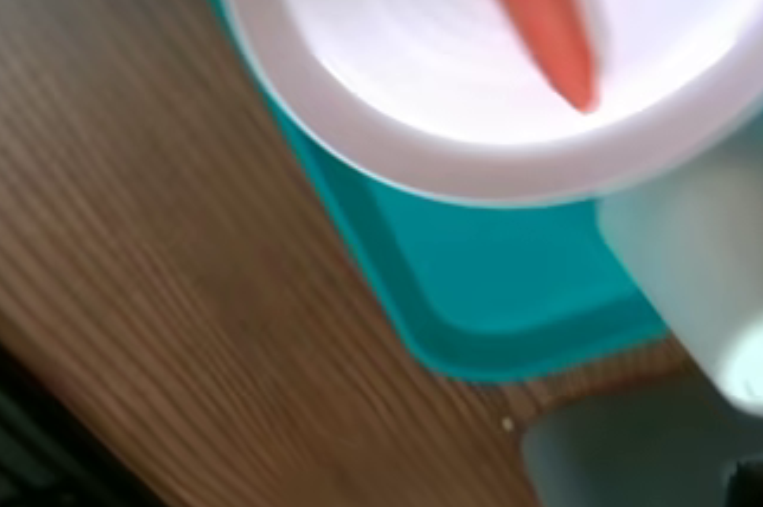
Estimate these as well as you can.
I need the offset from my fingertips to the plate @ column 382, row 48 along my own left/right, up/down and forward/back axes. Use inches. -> right by 0.3 inches, then up by 0.6 inches, then forward by 6.4 inches
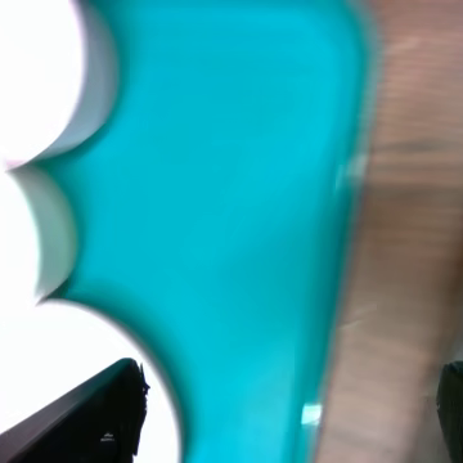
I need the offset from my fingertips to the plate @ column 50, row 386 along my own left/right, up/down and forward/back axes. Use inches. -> left by 7.8 inches, then down by 7.4 inches, then forward by 7.2 inches
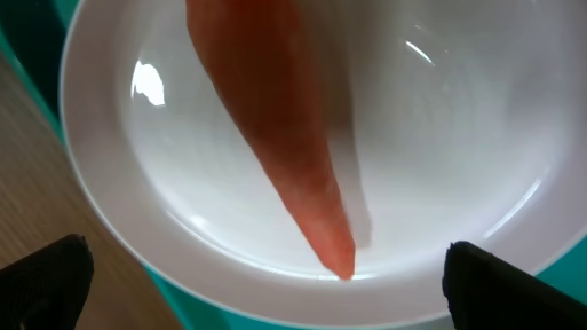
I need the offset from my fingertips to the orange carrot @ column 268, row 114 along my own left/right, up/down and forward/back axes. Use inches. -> right by 0.0 inches, then up by 1.0 inches, then forward by 1.3 inches
